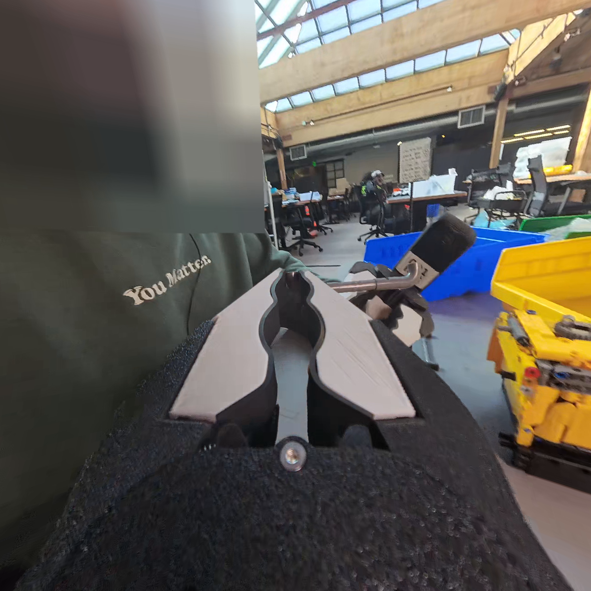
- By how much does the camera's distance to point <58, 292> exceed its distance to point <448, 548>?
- About 6 inches.
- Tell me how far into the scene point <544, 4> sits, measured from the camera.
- The camera is 129 inches from point <544, 4>.
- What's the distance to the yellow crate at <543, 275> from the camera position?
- Estimated at 16 inches.
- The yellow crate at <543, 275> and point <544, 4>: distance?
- Around 219 inches, point to point.
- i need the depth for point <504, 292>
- Depth: 15 inches.
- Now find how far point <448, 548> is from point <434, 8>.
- Estimated: 233 inches.
